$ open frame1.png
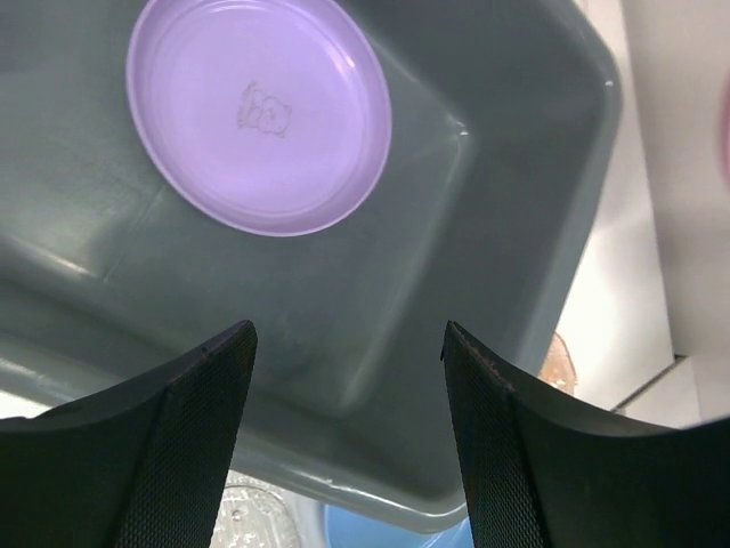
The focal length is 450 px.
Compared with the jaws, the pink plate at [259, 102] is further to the left in the image.
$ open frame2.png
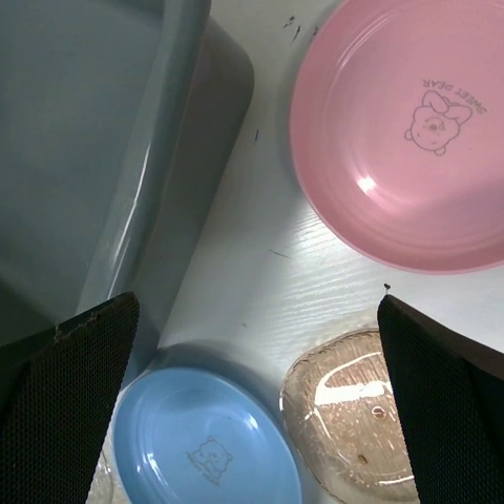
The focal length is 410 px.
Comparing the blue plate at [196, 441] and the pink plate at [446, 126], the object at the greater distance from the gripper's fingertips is the blue plate.
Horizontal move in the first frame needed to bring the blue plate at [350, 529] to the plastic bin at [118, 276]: left.
